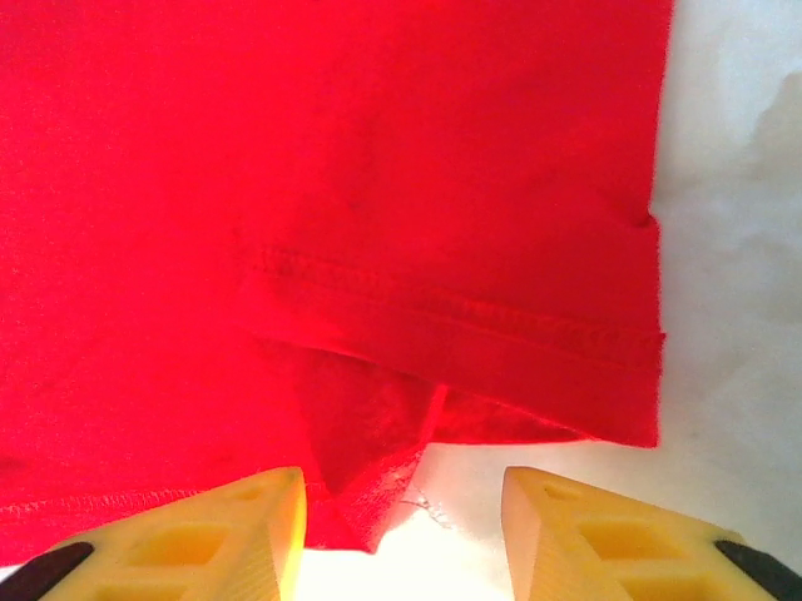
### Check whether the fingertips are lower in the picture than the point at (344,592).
no

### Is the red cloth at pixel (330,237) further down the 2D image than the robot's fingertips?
no

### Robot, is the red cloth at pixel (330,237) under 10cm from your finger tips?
yes

